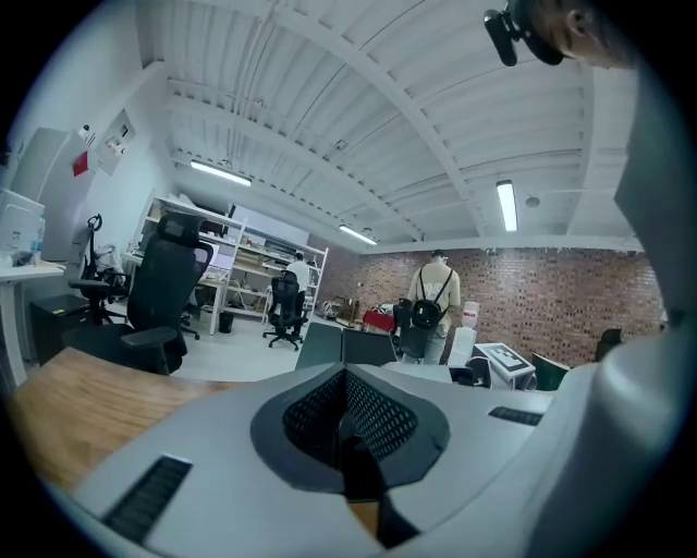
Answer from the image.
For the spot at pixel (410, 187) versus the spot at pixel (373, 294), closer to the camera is the spot at pixel (410, 187).
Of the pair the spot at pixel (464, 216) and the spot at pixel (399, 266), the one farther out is the spot at pixel (399, 266).
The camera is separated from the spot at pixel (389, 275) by 4.53 metres.
